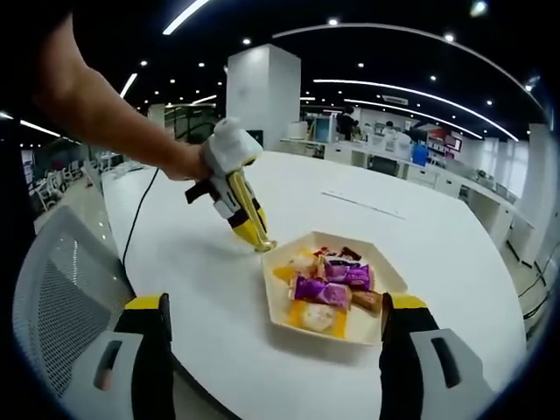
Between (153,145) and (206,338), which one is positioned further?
(153,145)

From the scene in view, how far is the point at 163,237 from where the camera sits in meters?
0.344

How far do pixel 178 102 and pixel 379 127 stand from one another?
6593 millimetres

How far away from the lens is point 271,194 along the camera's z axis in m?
0.579

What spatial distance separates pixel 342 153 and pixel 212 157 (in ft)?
7.684

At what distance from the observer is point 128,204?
493 mm

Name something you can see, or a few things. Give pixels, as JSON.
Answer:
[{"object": "grey mesh chair", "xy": [52, 289]}]

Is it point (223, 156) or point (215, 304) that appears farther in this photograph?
point (223, 156)

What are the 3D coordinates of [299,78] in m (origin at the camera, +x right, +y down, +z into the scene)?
(0.434, -2.649, 2.874)

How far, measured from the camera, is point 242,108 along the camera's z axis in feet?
9.115

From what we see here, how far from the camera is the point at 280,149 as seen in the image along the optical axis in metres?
3.072

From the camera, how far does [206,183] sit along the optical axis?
26.3cm

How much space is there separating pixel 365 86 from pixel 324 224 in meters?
5.768

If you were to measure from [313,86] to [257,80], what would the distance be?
3038 millimetres

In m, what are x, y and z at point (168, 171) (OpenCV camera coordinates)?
(-0.178, -0.070, 0.258)

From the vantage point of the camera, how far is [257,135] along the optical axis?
9.008 feet

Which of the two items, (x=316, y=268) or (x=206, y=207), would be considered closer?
(x=316, y=268)

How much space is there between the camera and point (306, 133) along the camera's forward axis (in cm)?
266.9
